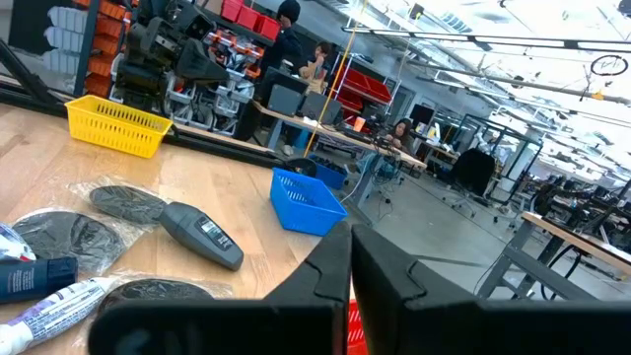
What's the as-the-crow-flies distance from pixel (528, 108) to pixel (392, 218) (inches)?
About 104.9 in.
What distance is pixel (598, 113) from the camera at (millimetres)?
About 3820 mm.
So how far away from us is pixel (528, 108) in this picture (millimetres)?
About 4295 mm.
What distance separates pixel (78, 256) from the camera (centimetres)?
About 31.1 cm.
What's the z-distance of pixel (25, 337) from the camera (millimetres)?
About 215 mm.
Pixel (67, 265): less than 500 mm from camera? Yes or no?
Yes.
